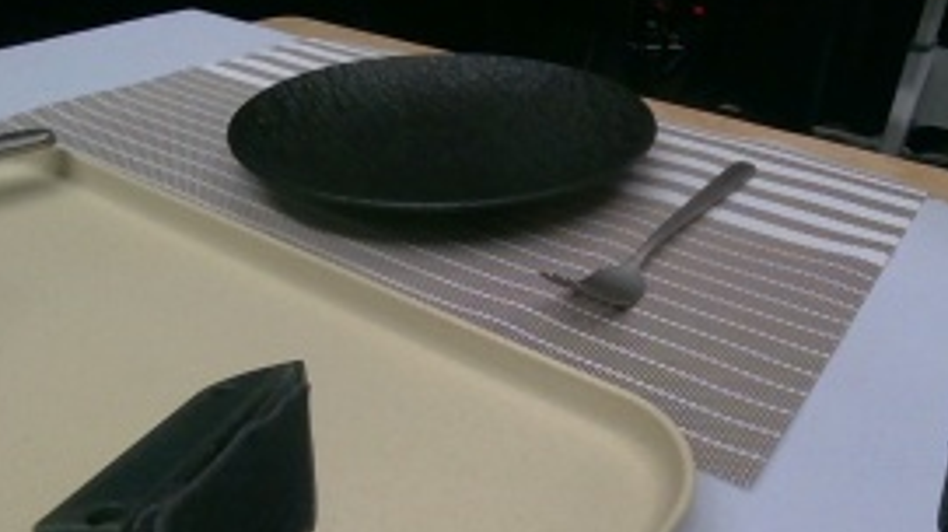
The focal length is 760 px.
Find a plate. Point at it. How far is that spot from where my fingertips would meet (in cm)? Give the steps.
Where the fingertips would meet: pixel (611, 407), depth: about 11.2 cm
Plate: pixel (414, 131), depth: about 40.4 cm
Ahead = object depth - fingertip depth = 40.4 - 11.2 = 29.2 cm
Right of the fingertips: about -8.1 cm
Down from the fingertips: about -13.0 cm
Total distance = sqrt(ahead^2 + right^2 + down^2) = sqrt(29.2^2 + (-8.1)^2 + (-13.0)^2) = 33.0 cm
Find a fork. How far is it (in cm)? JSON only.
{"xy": [610, 285], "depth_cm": 29.5}
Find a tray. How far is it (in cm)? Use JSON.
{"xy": [40, 299], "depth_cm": 27.5}
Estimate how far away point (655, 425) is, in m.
0.216
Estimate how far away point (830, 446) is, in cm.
23.1
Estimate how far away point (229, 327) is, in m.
0.265
